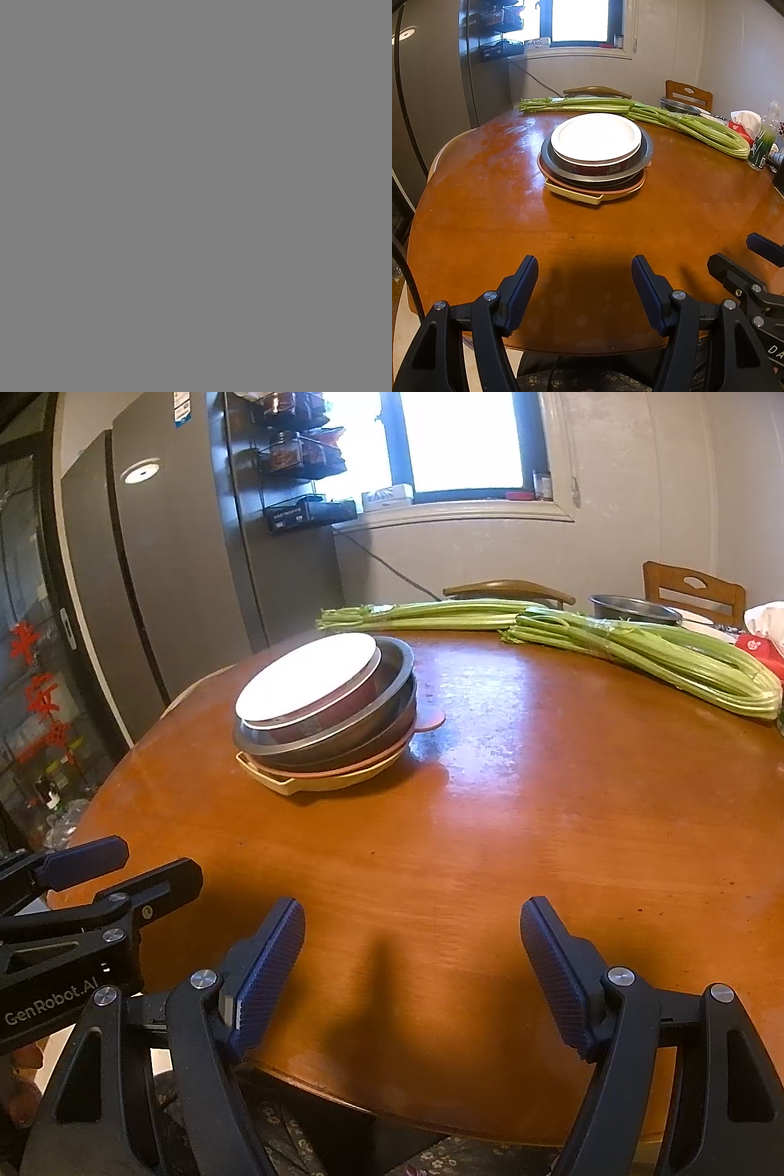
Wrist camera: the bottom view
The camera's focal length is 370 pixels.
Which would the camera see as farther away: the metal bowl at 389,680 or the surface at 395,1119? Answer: The metal bowl at 389,680.
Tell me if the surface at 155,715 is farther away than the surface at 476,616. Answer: Yes.
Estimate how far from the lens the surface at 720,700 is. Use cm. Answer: 30 centimetres.
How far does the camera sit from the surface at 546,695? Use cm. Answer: 35 centimetres.
